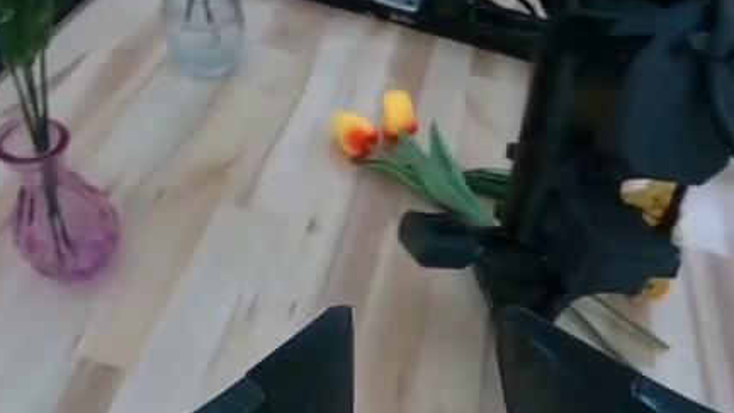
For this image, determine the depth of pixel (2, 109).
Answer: Its depth is about 45.8 cm.
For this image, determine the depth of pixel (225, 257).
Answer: Its depth is about 40.1 cm.
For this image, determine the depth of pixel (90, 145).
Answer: Its depth is about 44.9 cm.
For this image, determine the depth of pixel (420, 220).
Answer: Its depth is about 33.2 cm.
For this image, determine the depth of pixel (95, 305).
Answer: Its depth is about 35.9 cm.
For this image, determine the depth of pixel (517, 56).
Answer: Its depth is about 64.7 cm.
